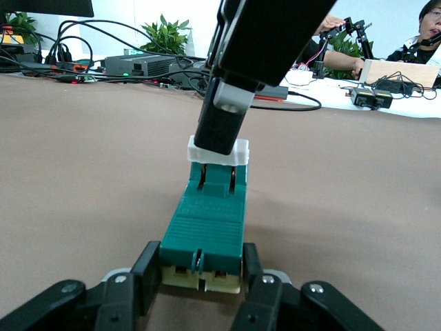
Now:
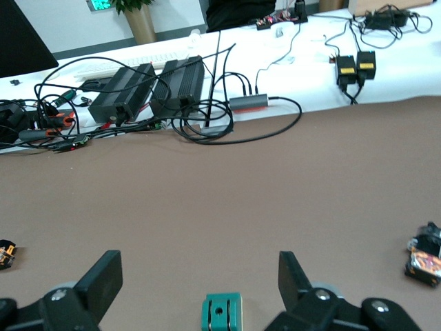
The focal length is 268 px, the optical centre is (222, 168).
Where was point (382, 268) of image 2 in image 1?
[430, 199]
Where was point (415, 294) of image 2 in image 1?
out of view
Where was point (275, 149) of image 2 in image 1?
[293, 117]
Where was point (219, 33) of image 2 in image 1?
hidden
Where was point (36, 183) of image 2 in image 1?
[19, 90]
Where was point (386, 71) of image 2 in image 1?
[400, 107]
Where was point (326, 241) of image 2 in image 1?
[355, 171]
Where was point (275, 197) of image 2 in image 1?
[292, 138]
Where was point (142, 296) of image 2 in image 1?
[106, 167]
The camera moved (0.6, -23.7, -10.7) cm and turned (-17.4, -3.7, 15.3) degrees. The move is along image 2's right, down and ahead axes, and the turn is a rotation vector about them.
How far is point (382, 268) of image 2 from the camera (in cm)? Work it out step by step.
In image 1: (430, 199)
Lens distortion: small
With the camera's turn undone = (430, 199) rotated by (17.4, 3.7, -15.3) degrees = (459, 52)
Shift in y = 52 - 268 = -216 px
Pixels from centre = 52 - 168 = -116 px
Depth = (focal length * move down - pixels from centre * move ahead) / shift = (268 * (-23.7) - (-116) * (-10.7)) / (-216) = (-6351.6 - 1241.2) / (-216) = -7592.8 / (-216) = 35.2 cm
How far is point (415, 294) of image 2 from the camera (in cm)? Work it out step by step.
In image 1: out of view, so can't triangulate
Depth by eye: about 32.2 cm
